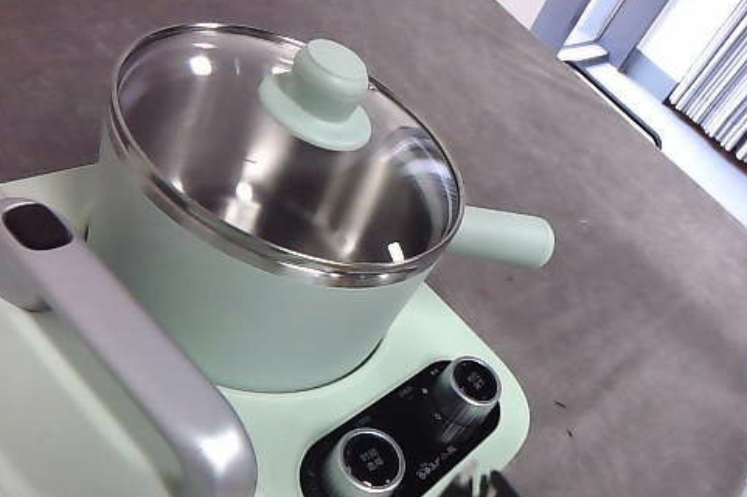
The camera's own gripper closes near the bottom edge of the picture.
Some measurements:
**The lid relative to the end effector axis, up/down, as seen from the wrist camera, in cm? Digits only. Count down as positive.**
-4.2

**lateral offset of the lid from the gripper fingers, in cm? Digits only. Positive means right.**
-9.4

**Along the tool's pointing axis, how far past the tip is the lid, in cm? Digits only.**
20.7

